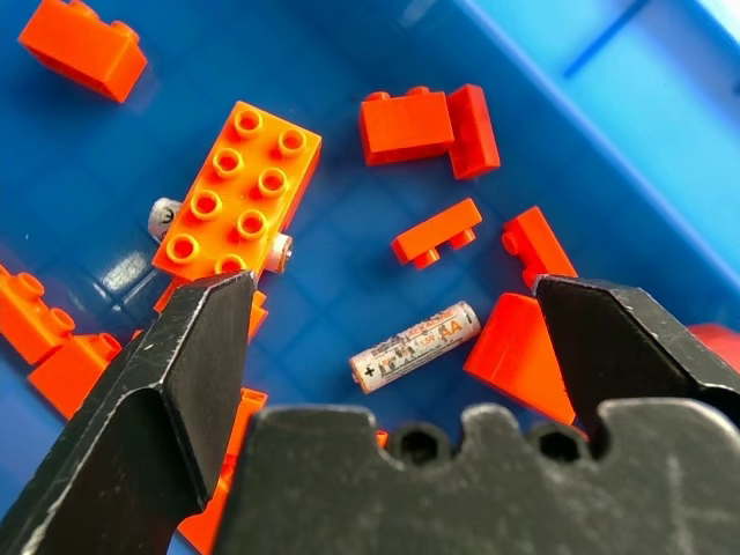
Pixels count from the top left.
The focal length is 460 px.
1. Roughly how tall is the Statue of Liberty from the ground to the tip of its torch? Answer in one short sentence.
It is about 93 metres tall, including its pedestal.
2. How far is the large orange brick at pixel (238, 191) away from the spot at pixel (187, 177)?
Close to 32 mm.
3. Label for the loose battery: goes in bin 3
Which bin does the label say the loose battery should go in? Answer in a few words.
Bin 3
4. Tell me whether the spot at pixel (442, 252) is closer to the camera than the large orange brick at pixel (238, 191). Answer yes or no.
no
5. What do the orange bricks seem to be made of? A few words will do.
Hard, shiny plastic
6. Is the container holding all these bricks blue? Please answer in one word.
Yes
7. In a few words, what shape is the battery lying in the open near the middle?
A slim cylinder
